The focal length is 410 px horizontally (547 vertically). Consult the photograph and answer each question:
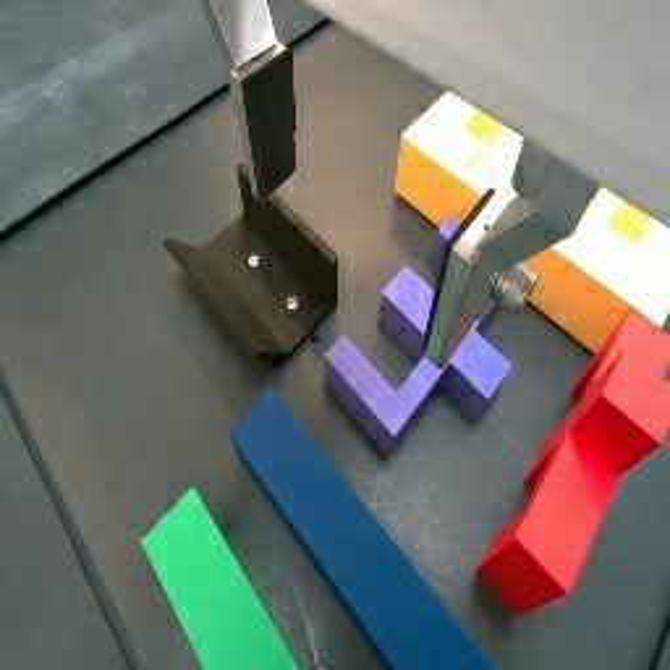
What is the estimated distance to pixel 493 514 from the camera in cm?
28.2

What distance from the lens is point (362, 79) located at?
19.72 inches

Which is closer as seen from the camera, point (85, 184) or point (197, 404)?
point (197, 404)

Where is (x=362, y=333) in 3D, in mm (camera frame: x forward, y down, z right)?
(345, -1, 29)

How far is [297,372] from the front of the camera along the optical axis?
1.079 ft

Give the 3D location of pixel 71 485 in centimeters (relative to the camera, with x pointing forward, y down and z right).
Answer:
(29.0, 8.1, -18.3)

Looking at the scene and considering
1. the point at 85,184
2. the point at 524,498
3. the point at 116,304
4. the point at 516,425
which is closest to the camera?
the point at 524,498

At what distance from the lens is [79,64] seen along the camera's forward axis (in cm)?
40.7

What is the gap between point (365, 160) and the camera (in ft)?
1.434

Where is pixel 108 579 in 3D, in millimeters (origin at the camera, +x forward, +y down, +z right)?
(264, 120, -143)

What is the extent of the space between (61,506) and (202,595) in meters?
0.134

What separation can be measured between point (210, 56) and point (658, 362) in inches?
18.96

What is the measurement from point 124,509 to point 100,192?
0.846ft

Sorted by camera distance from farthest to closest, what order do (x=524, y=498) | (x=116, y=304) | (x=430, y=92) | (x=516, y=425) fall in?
(x=430, y=92)
(x=116, y=304)
(x=516, y=425)
(x=524, y=498)

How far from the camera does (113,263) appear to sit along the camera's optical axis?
37.7 cm

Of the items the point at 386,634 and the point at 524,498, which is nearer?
the point at 386,634

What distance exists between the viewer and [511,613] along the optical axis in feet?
0.840

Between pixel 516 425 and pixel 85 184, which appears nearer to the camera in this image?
pixel 516 425

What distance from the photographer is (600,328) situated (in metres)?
0.316

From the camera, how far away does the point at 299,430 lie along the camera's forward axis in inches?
10.56

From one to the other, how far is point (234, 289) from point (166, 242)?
0.062 m

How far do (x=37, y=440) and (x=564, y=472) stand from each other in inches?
14.08

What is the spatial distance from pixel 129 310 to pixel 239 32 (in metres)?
0.274
